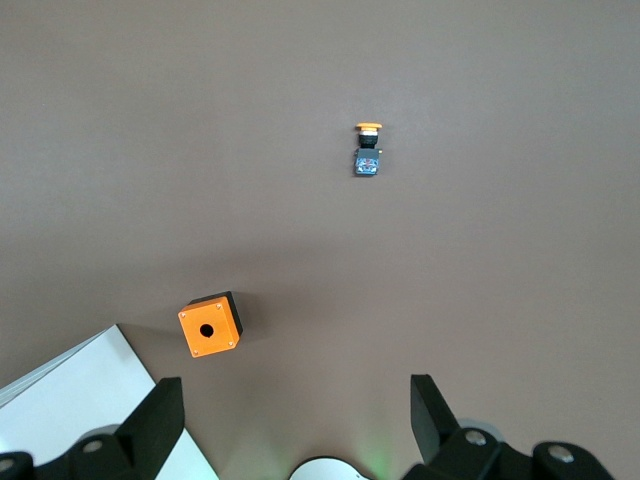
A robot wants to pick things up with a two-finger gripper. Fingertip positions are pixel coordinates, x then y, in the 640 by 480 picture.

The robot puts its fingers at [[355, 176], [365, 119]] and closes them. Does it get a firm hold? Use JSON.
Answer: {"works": true}

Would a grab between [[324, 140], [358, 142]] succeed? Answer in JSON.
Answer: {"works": false, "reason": "misses"}

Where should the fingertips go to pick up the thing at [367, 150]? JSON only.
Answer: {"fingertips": [[350, 148], [384, 150]]}

